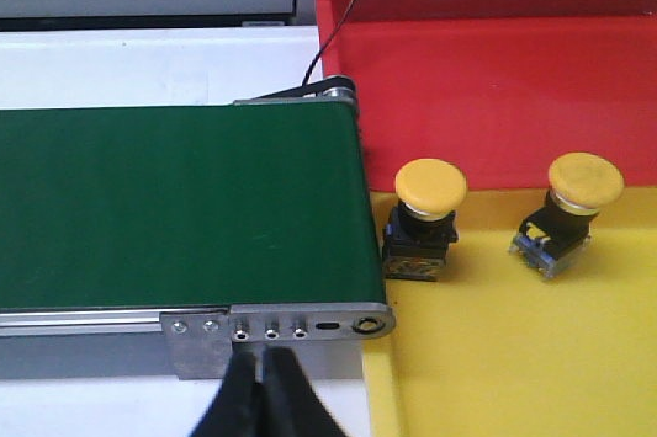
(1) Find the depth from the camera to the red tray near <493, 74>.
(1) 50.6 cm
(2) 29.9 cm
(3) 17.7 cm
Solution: 1
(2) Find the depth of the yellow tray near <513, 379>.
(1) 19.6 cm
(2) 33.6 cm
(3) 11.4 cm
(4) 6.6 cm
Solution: 2
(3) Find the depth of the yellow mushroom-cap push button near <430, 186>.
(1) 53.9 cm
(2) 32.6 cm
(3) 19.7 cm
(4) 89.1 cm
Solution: 2
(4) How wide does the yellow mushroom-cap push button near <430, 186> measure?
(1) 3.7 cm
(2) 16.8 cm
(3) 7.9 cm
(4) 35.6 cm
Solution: 1
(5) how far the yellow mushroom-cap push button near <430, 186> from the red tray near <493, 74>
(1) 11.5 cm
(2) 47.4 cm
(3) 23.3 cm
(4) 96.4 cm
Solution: 3
